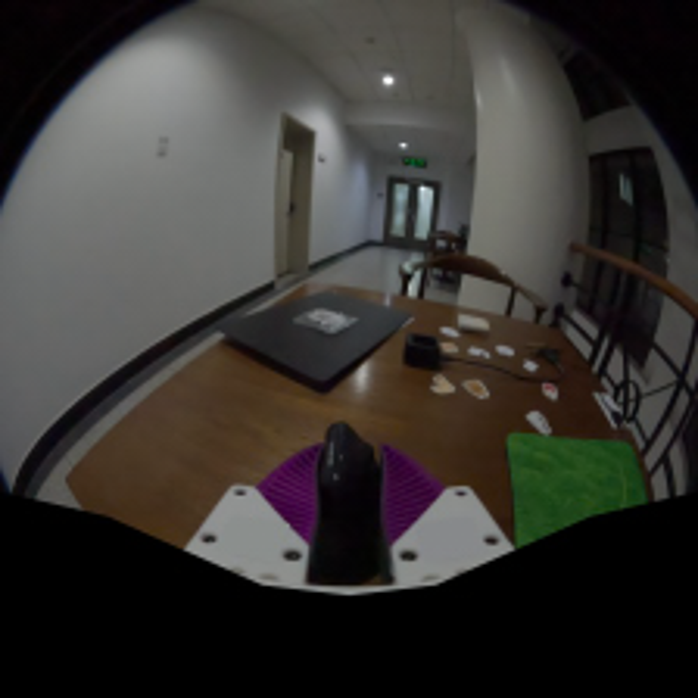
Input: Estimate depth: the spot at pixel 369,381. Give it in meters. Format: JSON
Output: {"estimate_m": 0.338}
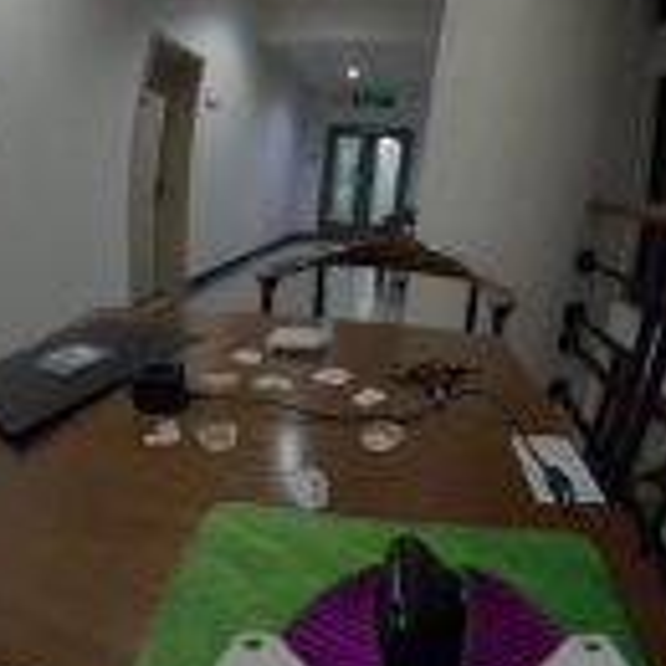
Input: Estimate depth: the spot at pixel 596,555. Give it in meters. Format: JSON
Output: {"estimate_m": 0.224}
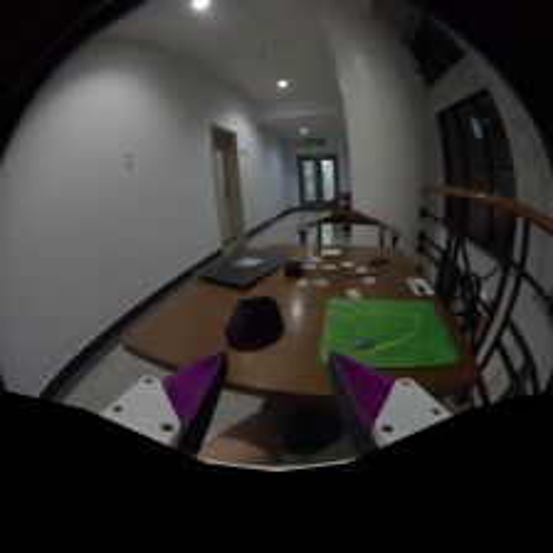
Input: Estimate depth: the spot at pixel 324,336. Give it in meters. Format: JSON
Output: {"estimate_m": 0.369}
